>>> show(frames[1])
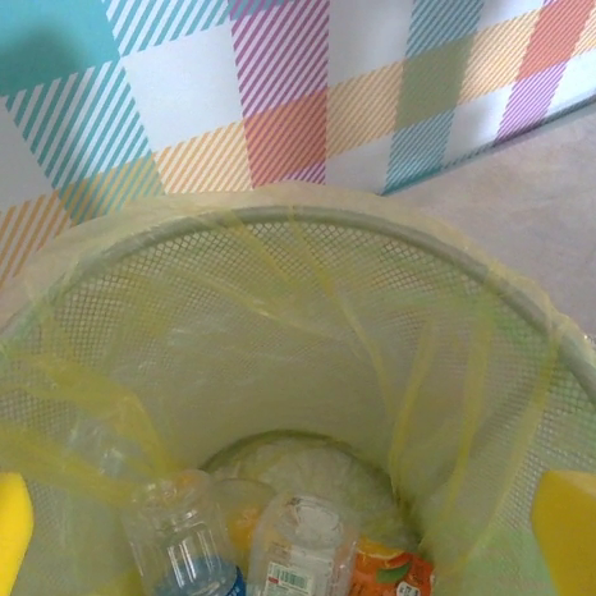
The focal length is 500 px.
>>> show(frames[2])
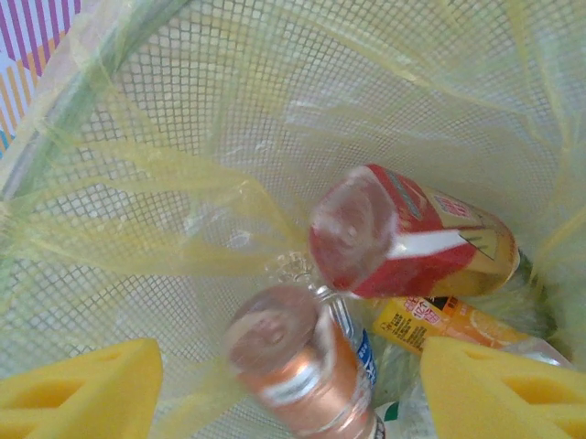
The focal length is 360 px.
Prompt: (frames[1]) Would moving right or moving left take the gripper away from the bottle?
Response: right

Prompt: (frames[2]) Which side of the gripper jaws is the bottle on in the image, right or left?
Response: right

